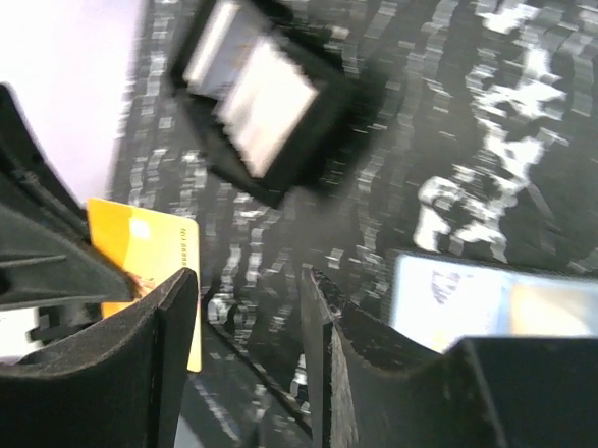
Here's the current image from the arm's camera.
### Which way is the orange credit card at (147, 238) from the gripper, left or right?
The orange credit card at (147, 238)? left.

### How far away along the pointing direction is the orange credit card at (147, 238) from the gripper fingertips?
Around 3.3 centimeters to go.

